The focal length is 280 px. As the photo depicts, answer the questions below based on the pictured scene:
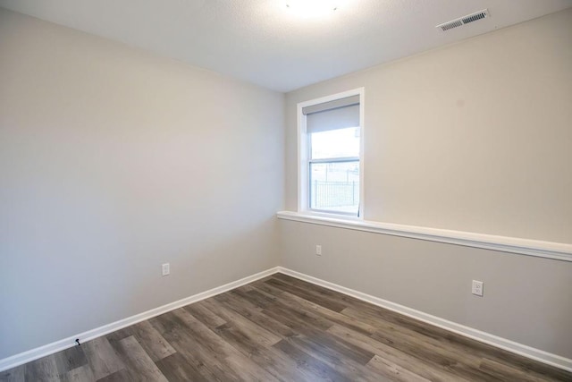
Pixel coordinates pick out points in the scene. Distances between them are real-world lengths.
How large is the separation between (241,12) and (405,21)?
121 cm

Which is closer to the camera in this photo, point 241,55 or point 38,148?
point 38,148

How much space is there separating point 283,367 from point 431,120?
2.45 meters

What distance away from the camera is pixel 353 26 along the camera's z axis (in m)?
2.17

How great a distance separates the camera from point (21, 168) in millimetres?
2016

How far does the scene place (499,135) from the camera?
2260 millimetres

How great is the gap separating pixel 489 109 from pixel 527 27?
61 centimetres

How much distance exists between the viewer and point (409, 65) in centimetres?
272

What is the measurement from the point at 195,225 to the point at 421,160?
240 cm

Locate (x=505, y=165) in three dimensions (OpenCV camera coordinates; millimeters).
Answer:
(1756, -207, 2238)

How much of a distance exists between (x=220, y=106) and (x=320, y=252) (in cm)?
209

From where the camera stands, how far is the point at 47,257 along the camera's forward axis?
2.13 m

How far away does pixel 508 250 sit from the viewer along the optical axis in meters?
2.13

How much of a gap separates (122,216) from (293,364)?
189 centimetres

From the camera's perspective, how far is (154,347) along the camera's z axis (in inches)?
87.4

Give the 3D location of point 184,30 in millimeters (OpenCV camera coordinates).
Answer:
(-806, -1271, 2223)

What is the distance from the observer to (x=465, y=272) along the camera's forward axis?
2.35 meters

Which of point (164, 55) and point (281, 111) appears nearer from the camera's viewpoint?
point (164, 55)

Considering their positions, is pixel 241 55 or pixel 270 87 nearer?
pixel 241 55

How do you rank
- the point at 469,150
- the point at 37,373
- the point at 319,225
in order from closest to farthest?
the point at 37,373 → the point at 469,150 → the point at 319,225

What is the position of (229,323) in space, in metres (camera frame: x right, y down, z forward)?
(-0.52, 1.22, 2.58)

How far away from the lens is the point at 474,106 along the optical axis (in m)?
2.37

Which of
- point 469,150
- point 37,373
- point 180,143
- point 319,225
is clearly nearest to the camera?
point 37,373
